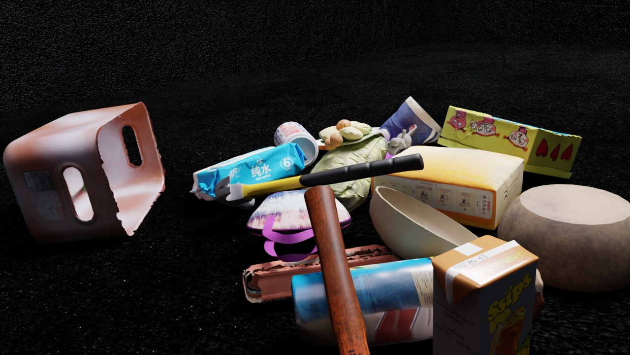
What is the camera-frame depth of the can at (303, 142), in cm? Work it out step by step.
Edges: (277, 128), (317, 156)
Real span parallel to the image plane: about 10.8 cm
Span in pixels = sqrt((317 - 277)^2 + (156 - 128)^2) = 49 px
Focal length: about 450 px
Depth = focal length * real span / span in pixels = 450 * 10.8 / 49 = 99.2 cm
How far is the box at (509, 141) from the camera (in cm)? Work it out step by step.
Edges: (442, 127), (574, 159)
Real span parallel to the image plane: about 24.9 cm
Span in pixels = sqrt((574 - 442)^2 + (159 - 127)^2) = 136 px
Depth = focal length * real span / span in pixels = 450 * 24.9 / 136 = 82.4 cm
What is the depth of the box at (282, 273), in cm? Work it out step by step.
Edges: (242, 286), (398, 259)
Real span parallel to the image plane: about 18.3 cm
Span in pixels = sqrt((398 - 242)^2 + (286 - 259)^2) = 158 px
Depth = focal length * real span / span in pixels = 450 * 18.3 / 158 = 52.1 cm
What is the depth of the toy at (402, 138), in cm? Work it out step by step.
Edges: (416, 125), (388, 154)
Real span parallel to the image plane: about 7.2 cm
Span in pixels = sqrt((416 - 388)^2 + (154 - 125)^2) = 40 px
Depth = focal length * real span / span in pixels = 450 * 7.2 / 40 = 81.0 cm
